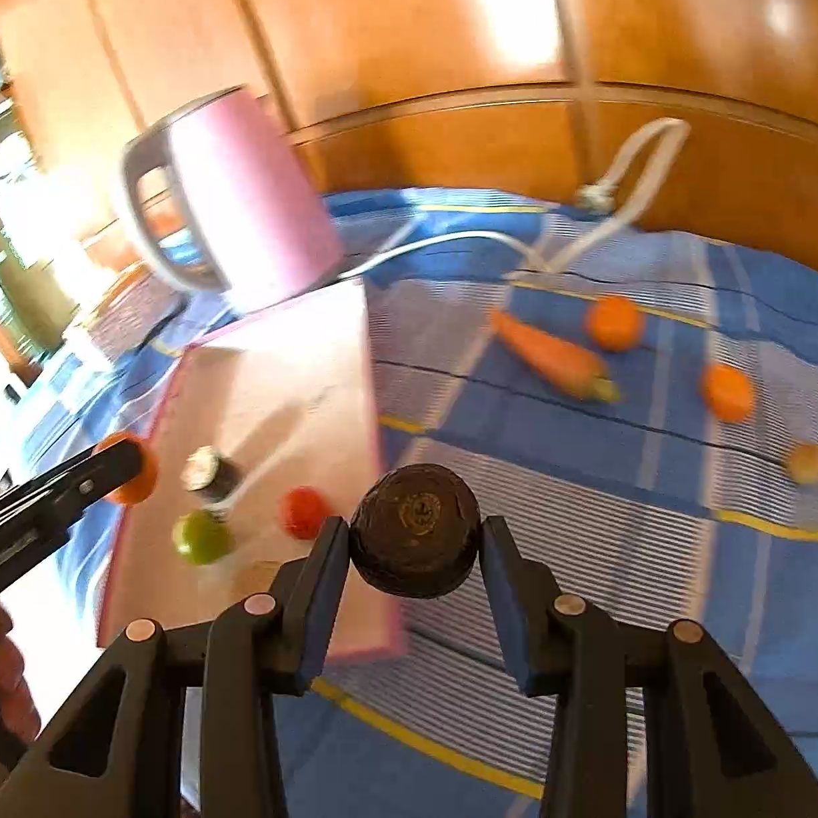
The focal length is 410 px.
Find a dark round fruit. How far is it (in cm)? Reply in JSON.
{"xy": [416, 527], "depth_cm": 11.1}
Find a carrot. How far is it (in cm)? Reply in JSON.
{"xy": [564, 365], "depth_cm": 23.5}
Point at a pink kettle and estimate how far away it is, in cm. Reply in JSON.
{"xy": [264, 235], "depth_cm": 34.0}
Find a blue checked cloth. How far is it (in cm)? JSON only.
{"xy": [664, 512], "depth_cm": 18.0}
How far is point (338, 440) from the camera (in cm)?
25.7
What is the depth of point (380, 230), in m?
0.47
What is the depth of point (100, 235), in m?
0.91
